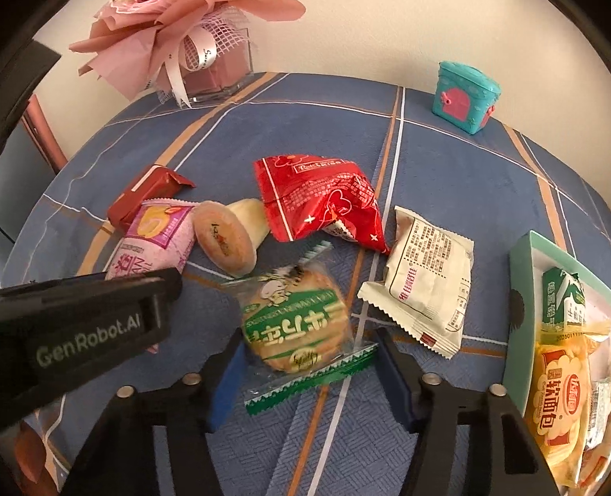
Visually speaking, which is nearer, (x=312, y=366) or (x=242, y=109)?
(x=312, y=366)

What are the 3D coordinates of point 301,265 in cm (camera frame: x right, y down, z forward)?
(-0.2, 0.9, 11.7)

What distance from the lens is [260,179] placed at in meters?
0.131

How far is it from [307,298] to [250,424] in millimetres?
73

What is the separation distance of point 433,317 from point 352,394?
0.186ft

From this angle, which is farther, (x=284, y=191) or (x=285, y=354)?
(x=284, y=191)

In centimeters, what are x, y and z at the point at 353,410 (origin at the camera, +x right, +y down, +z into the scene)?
(2.4, 8.0, 9.8)

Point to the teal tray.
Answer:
(521, 306)

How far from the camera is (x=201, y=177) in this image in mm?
194

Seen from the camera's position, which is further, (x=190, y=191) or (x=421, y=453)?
(x=190, y=191)

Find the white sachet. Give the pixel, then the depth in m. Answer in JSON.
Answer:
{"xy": [425, 282], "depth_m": 0.114}

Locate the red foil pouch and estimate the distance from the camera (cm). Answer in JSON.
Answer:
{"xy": [320, 198], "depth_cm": 11.0}

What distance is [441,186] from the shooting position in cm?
17.6

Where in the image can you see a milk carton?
(564,302)

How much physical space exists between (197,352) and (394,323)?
0.111 m

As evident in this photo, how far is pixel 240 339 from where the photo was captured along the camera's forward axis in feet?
0.319

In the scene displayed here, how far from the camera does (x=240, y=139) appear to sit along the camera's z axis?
22.1 cm

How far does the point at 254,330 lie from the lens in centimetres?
9.9

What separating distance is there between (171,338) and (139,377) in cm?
3.6

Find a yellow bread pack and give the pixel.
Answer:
[558,404]

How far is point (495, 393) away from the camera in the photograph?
52 millimetres

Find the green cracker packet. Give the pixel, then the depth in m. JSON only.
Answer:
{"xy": [296, 325], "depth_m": 0.098}

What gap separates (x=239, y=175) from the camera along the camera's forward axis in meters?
0.190
